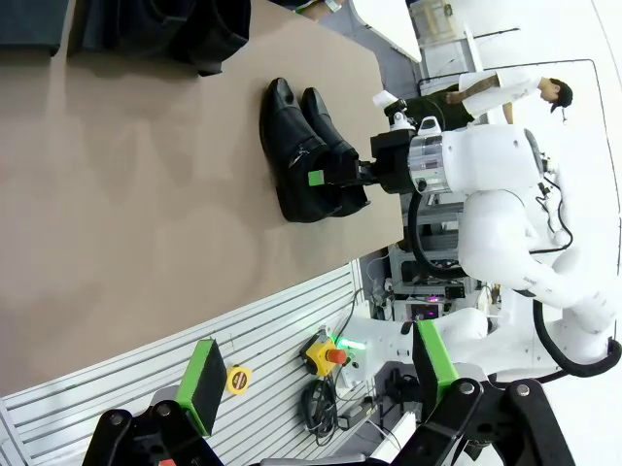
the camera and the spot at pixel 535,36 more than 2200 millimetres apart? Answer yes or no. yes
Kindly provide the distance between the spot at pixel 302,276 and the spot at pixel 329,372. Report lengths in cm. About 38.2 centimetres apart.
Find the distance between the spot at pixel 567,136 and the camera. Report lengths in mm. Roughly 2926 millimetres from the viewpoint.
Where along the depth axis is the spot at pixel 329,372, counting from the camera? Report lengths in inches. Its depth is about 36.1 inches.
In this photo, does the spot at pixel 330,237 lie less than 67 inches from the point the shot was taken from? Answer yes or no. yes
